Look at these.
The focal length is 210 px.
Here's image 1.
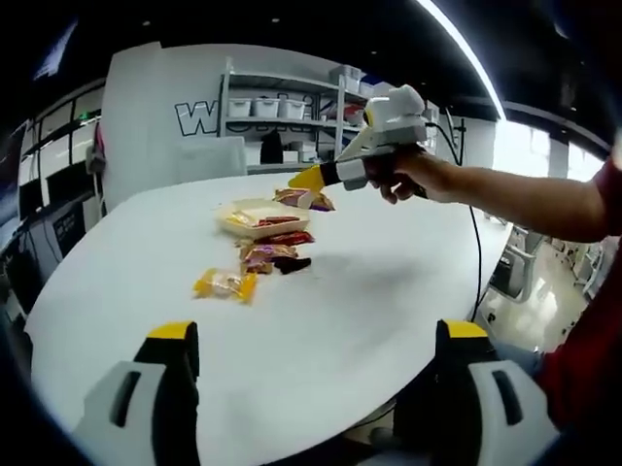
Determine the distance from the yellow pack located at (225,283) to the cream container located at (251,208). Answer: The distance separating the yellow pack located at (225,283) and the cream container located at (251,208) is roughly 11.9 inches.
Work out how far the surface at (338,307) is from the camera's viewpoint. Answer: The range from the camera to the surface at (338,307) is 8.6 inches.
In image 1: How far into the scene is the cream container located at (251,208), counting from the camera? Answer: From the lens, the cream container located at (251,208) is about 19.3 inches away.
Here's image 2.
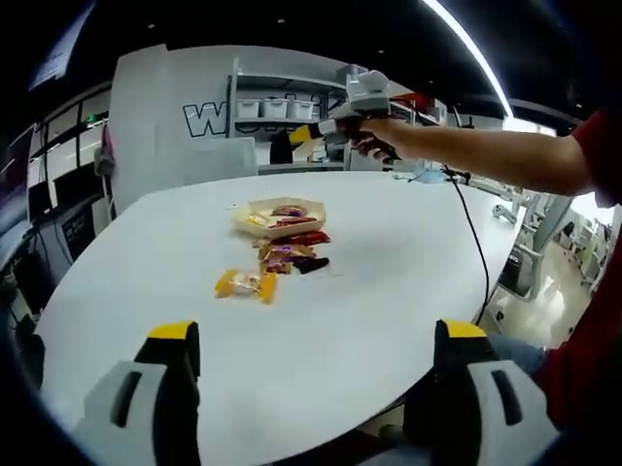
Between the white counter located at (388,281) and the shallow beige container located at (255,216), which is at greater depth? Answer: Of the two, the white counter located at (388,281) and the shallow beige container located at (255,216), the farther is the shallow beige container.
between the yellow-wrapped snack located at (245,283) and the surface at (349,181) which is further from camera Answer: Looking at the yellow-wrapped snack located at (245,283) and the surface at (349,181), the one further back is the surface at (349,181).
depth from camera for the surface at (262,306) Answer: Looking through the camera, the surface at (262,306) is about 8.5 inches away.
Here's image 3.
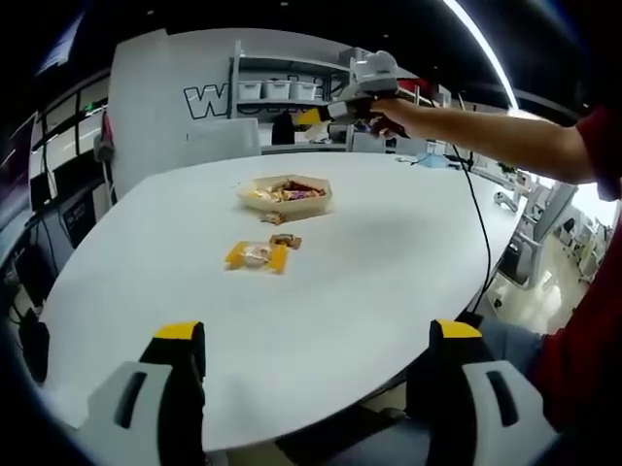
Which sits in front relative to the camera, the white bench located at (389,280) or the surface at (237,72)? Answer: Between the white bench located at (389,280) and the surface at (237,72), the one that comes first in depth is the white bench located at (389,280).
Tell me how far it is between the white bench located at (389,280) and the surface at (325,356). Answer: The surface at (325,356) lies at a distance from the white bench located at (389,280) of about 4.9 inches.
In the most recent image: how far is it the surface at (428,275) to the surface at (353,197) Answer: The Euclidean distance from the surface at (428,275) to the surface at (353,197) measures 11.9 inches.
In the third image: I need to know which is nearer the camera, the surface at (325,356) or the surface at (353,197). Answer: Of the surface at (353,197) and the surface at (325,356), the one nearer the lens is the surface at (325,356).
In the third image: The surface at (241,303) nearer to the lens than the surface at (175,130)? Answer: Yes.
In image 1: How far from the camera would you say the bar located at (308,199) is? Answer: Looking through the camera, the bar located at (308,199) is about 10.4 inches away.
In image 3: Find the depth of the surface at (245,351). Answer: The photo places the surface at (245,351) at a depth of 5.6 inches.
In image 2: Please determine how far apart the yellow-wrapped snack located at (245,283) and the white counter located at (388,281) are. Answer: The yellow-wrapped snack located at (245,283) and the white counter located at (388,281) are 7.4 inches apart.
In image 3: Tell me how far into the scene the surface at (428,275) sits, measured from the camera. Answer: The z-distance from the camera to the surface at (428,275) is 9.3 inches.
